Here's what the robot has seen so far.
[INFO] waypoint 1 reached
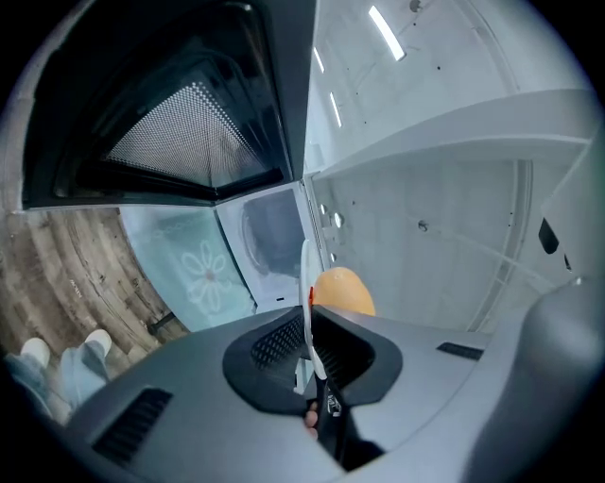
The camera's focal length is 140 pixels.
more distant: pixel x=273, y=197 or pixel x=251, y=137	pixel x=273, y=197
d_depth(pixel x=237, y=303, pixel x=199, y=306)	5.0 in
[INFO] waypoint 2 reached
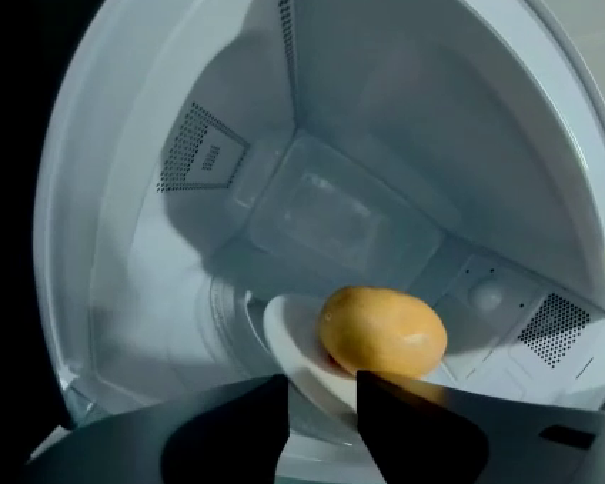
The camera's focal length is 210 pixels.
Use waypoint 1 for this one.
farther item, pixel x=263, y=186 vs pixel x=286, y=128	pixel x=263, y=186
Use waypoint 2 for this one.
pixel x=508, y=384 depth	4.7 in
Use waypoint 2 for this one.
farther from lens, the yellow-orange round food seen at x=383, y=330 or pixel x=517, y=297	pixel x=517, y=297
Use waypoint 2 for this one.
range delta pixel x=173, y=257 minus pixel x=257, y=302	-1.4 in
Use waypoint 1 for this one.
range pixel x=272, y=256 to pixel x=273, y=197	6.7 in
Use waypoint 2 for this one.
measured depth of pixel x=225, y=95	4.6 in
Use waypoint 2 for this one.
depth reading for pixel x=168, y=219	5.4 in
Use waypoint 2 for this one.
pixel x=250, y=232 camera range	12.5 in
